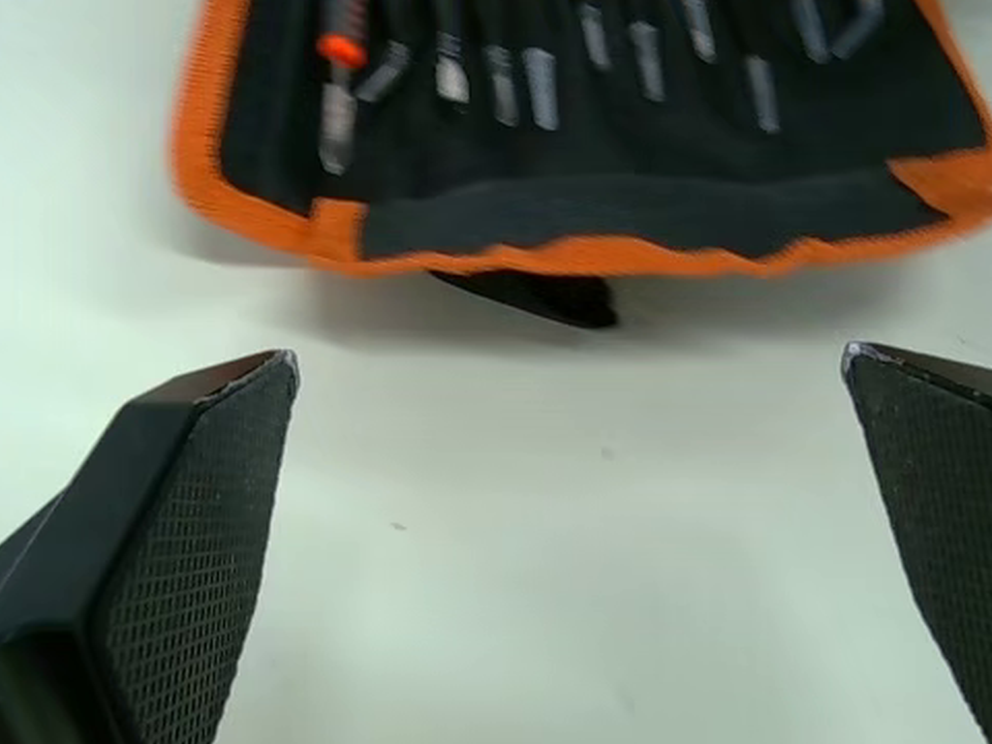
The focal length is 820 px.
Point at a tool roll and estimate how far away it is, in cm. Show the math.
Pixel: (517, 67)
Opposite edges: (192, 57), (967, 72)
Size in the image = √((967 - 192)² + (72 - 57)²) = 775 px
Actual size ≈ 20.1 cm
Distance from the camera = focal length · actual size / size in the image = 820 · 20.1 / 775 = 21.3 cm
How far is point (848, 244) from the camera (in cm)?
16.5
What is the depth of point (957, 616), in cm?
7.9
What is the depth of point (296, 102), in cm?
19.9
